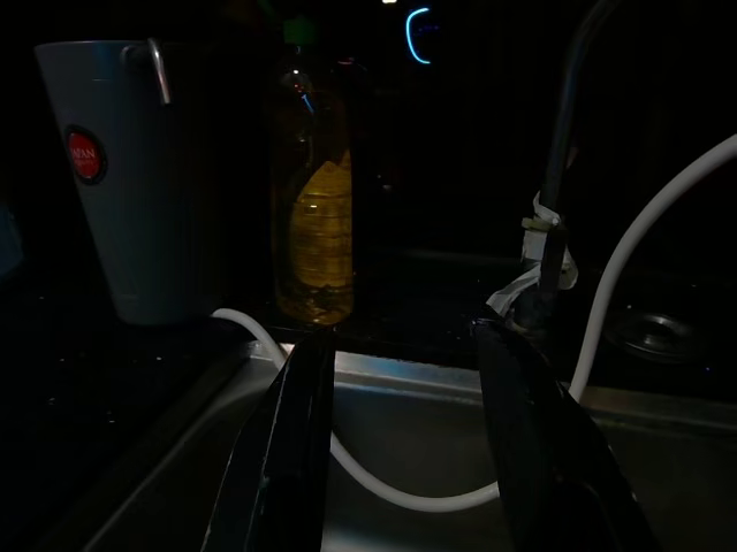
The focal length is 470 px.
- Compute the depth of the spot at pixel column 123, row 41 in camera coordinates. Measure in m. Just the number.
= 0.348
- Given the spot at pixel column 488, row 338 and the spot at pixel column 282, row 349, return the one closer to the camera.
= spot at pixel column 488, row 338
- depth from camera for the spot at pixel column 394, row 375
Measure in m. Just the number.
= 0.413
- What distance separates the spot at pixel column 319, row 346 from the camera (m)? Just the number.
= 0.093
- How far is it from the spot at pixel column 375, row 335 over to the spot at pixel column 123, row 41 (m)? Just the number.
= 0.312
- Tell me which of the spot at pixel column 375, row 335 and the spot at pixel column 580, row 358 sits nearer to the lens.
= spot at pixel column 580, row 358
